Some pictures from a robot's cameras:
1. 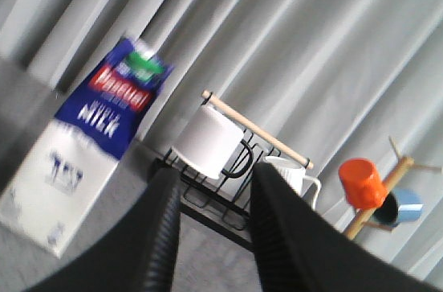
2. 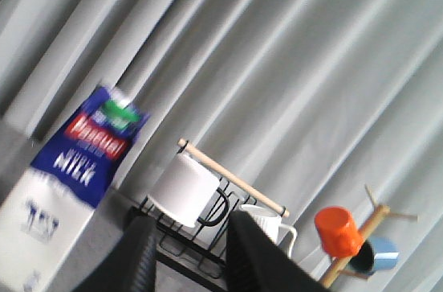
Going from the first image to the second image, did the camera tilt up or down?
up
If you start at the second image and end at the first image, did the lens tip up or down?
down
